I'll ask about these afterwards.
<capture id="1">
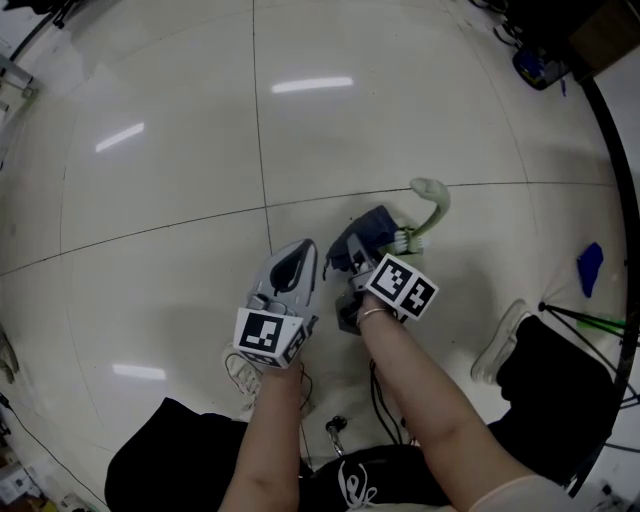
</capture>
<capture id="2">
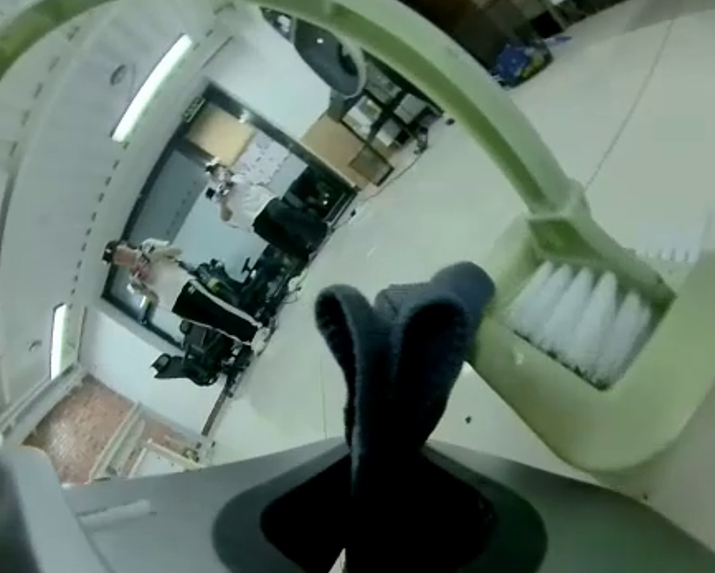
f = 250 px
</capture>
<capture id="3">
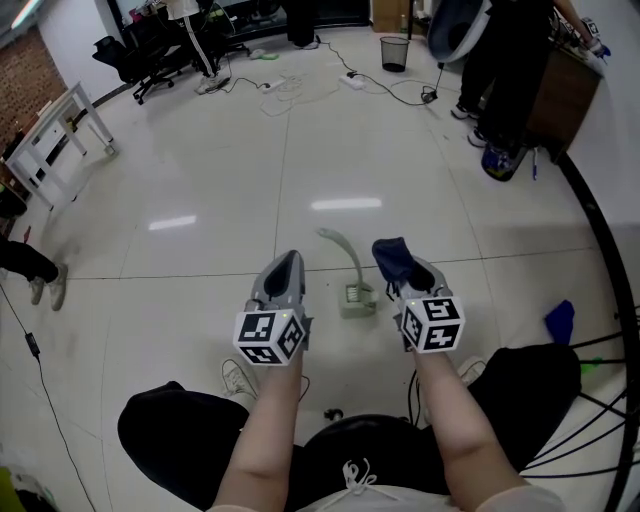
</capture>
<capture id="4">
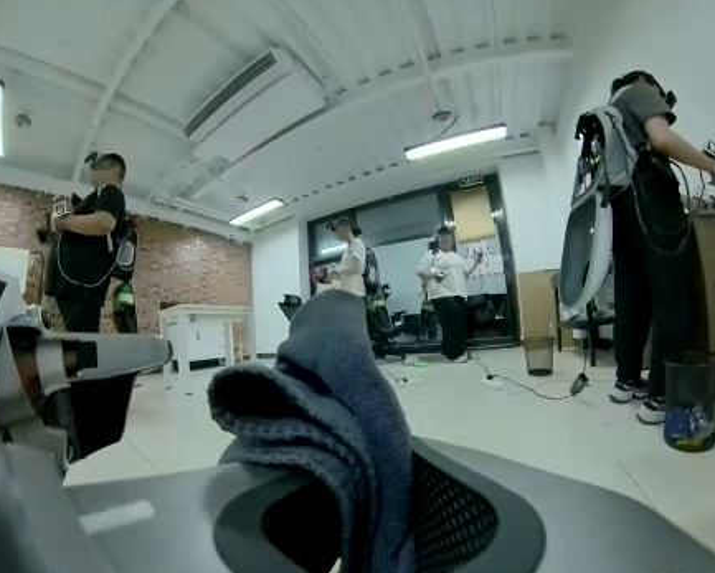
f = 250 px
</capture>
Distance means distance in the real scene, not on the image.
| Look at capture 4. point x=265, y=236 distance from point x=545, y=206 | 4.80m. |
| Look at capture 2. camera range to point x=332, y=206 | 3.32m. |
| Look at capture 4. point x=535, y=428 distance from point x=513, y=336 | 2.57m. |
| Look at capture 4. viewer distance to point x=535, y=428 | 0.69m. |
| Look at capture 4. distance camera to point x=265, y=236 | 4.99m. |
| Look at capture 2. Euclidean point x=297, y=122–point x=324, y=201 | 1.00m. |
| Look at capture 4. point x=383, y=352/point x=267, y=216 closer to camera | Point x=383, y=352. |
